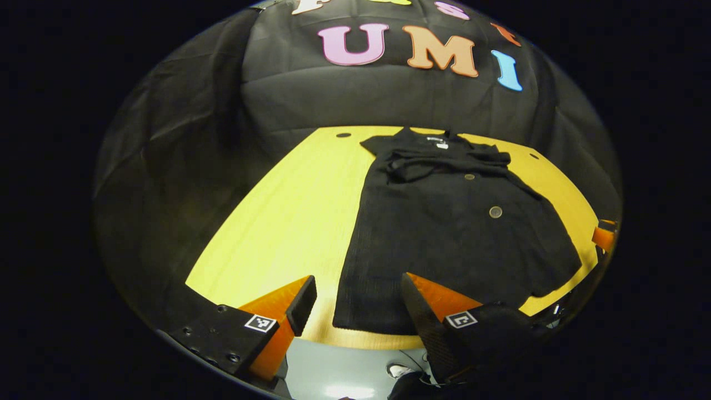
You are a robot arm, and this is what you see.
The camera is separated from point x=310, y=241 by 14cm.
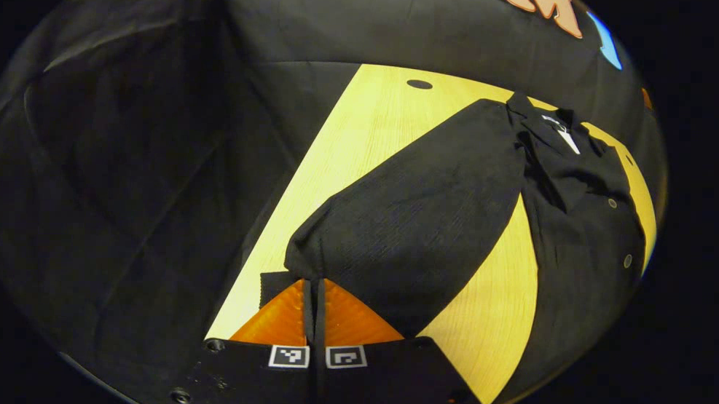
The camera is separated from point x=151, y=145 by 32cm.
